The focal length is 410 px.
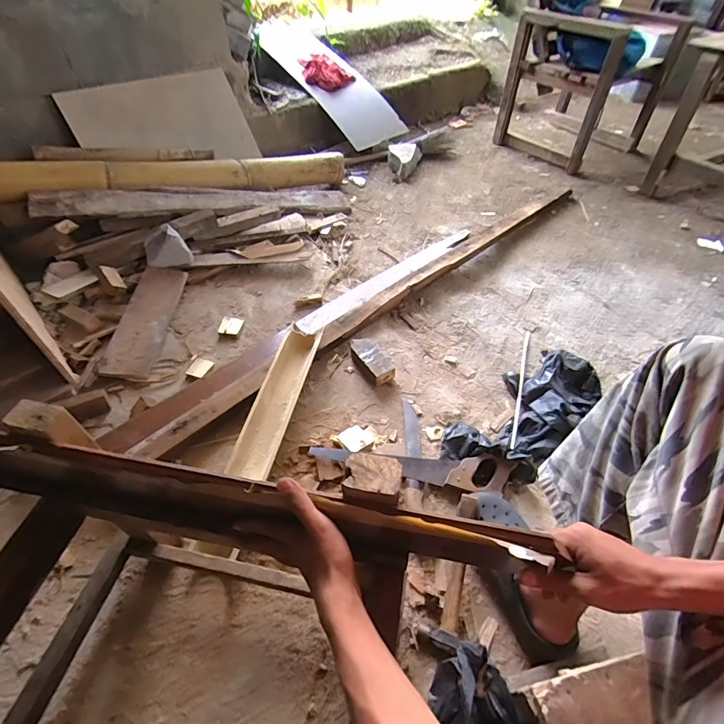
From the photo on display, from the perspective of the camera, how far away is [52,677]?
586 millimetres

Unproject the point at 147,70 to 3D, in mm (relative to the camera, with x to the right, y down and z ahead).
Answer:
(-796, -1081, 1515)

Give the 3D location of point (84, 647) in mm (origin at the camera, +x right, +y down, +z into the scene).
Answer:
(-453, 466, 667)

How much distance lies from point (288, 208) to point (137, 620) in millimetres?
1327

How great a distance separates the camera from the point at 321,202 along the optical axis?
63.24 inches

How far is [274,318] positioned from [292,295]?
10.7 centimetres

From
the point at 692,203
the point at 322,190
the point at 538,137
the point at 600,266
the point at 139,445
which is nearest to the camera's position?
the point at 139,445

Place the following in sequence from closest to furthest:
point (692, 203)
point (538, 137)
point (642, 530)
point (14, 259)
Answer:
1. point (642, 530)
2. point (14, 259)
3. point (692, 203)
4. point (538, 137)

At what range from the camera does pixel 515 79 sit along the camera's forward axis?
183.1cm

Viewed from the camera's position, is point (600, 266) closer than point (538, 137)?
Yes

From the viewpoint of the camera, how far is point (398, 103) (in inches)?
90.01

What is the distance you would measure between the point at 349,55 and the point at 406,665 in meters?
2.60

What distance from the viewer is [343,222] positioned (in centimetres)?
159.5

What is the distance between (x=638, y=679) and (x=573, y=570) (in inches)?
7.83

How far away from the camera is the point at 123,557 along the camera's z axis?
0.69m

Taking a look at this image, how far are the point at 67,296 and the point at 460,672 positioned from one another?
1355mm

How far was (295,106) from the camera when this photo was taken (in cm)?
186.7

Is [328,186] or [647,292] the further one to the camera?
[328,186]

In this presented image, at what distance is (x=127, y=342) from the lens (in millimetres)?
1094

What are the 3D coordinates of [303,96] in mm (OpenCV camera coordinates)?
(-276, -1247, 1915)

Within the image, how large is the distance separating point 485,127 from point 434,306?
1.62 metres

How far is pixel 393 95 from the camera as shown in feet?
7.34
